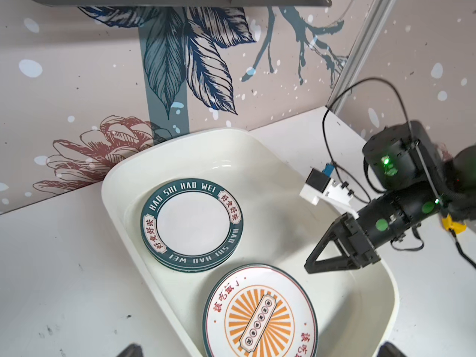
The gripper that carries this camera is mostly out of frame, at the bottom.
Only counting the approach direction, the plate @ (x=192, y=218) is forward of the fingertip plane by 0.354 meters.
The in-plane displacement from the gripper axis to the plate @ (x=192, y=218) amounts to 0.126 meters to the left and 0.140 meters down.
